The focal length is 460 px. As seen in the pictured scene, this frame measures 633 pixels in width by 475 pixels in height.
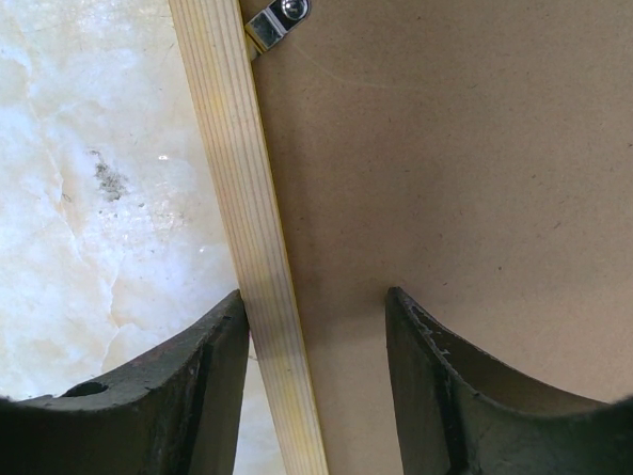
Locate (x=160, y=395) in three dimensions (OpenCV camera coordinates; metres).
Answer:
(-0.023, 0.023, 0.068)

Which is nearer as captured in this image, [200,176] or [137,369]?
[137,369]

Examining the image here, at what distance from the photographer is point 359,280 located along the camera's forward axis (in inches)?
5.79

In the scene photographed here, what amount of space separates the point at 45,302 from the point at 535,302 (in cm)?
16.2

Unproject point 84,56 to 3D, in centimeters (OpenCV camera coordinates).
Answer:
(-6.0, -4.7, 12.1)

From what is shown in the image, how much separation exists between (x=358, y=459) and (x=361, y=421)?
0.021 metres

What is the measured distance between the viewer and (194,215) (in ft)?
0.465

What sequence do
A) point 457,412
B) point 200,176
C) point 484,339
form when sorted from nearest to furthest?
point 457,412
point 200,176
point 484,339

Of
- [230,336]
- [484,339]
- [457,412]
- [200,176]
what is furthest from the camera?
[484,339]

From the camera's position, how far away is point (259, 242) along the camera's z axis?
131 mm

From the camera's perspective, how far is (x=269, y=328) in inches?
5.70

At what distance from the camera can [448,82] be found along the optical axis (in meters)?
0.122

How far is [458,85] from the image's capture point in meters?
0.122

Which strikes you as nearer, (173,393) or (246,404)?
(173,393)

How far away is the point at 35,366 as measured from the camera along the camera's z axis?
6.30 inches

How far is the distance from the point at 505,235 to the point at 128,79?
0.119m

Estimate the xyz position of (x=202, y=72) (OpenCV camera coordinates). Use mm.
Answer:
(-28, -40, 113)

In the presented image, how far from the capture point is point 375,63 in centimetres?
11.9

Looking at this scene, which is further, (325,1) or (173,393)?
(325,1)

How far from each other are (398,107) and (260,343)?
0.271ft

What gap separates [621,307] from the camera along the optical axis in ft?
0.523

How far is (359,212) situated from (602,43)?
8.0cm

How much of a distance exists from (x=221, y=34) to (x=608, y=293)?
0.489 ft
